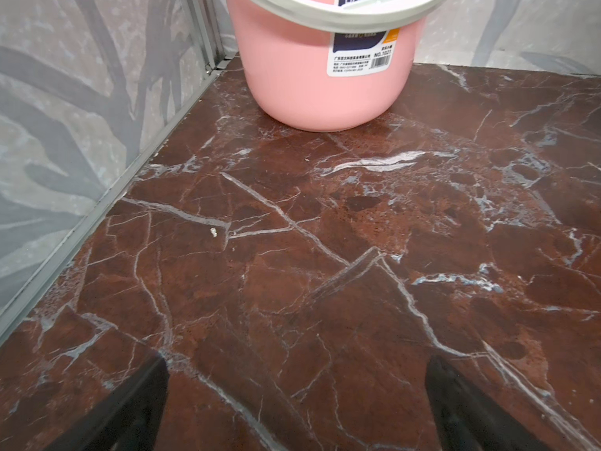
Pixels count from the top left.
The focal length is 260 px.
1. Which lies at a shorter distance from the camera: the bare desk at pixel (327, 232) or the spot at (303, 144)?
Should be the bare desk at pixel (327, 232).
2. Let me check the distance from the pink bucket at pixel (327, 69) to the bare desk at pixel (327, 232).
The distance is about 11.6cm.
3. How much larger is the depth of the spot at (129, 120) than that of the pink bucket at pixel (327, 69)?
Roughly 11.8cm farther from the camera.
4. I'd like to know which is nearer the camera: the spot at (511, 111) or the spot at (149, 333).
The spot at (149, 333) sits closer.
